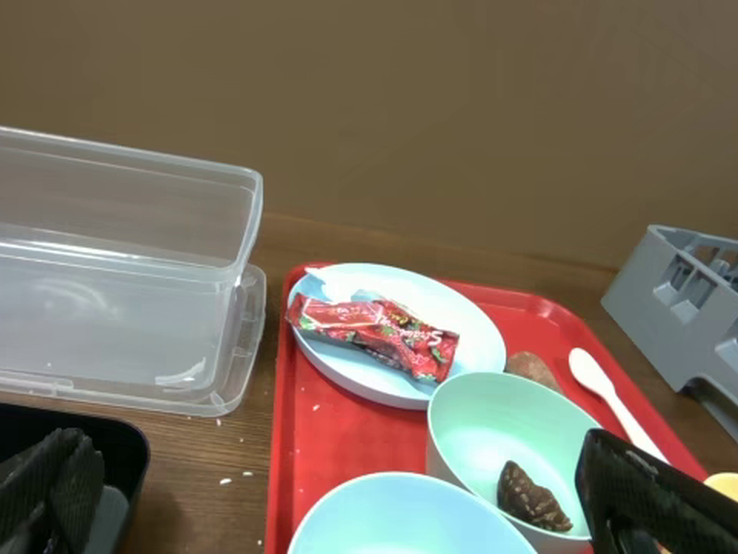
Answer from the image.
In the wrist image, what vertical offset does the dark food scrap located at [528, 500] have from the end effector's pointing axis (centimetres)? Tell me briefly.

A correction of 16.5 centimetres down.

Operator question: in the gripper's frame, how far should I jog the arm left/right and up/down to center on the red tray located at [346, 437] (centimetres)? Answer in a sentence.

Move 0.5 centimetres right and 16.2 centimetres down.

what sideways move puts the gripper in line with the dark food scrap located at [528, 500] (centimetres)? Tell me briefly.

Just about 10.8 centimetres right.

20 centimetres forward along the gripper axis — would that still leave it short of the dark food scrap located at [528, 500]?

no

